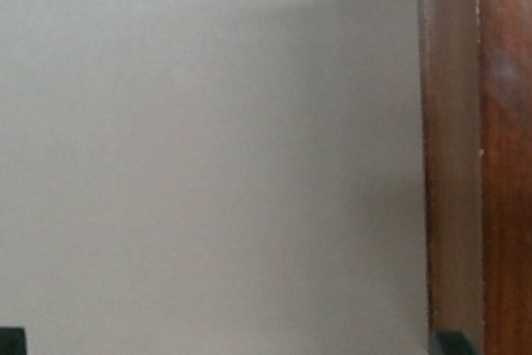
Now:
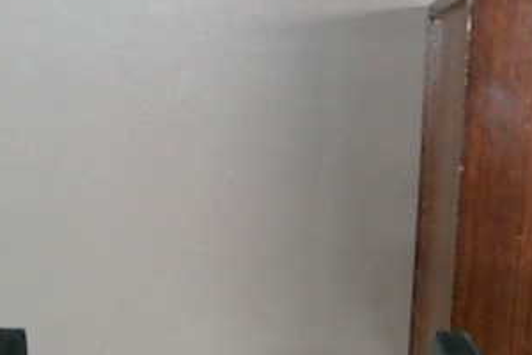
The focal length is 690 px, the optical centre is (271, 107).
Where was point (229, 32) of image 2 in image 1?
[219, 25]
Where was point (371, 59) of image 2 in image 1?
[365, 38]
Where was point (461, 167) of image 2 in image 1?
[482, 150]
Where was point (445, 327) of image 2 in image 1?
[475, 308]
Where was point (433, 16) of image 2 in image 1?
out of view
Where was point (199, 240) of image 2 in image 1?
[211, 236]
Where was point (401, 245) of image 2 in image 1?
[412, 219]
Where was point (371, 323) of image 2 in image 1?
[389, 298]
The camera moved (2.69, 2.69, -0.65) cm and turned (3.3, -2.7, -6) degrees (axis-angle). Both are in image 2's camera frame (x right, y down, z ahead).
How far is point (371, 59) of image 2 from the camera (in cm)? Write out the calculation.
Match in image 1: (365, 38)
Lens distortion: small
Corrected for the turn = (365, 38) rotated by (-3.3, 2.7, 6) degrees = (403, 89)
Parallax in x = 403 - 371 = 32 px
Pixels from centre = 403 - 271 = 132 px
Depth = (focal length * move right - pixels from centre * move ahead) / parallax = (690 * 2.69 - 132 * (-0.65)) / 32 = (1856.1 - (-85.8)) / 32 = 1941.9 / 32 = 60.7 cm
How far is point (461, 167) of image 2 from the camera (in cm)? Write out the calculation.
Match in image 1: (482, 150)
Lens distortion: small
Corrected for the turn = (482, 150) rotated by (-3.3, 2.7, 6) degrees = (512, 215)
Parallax in x = 512 - 461 = 51 px
Pixels from centre = 512 - 271 = 241 px
Depth = (focal length * move right - pixels from centre * move ahead) / parallax = (690 * 2.69 - 241 * (-0.65)) / 51 = (1856.1 - (-156.65)) / 51 = 2012.75 / 51 = 39.5 cm
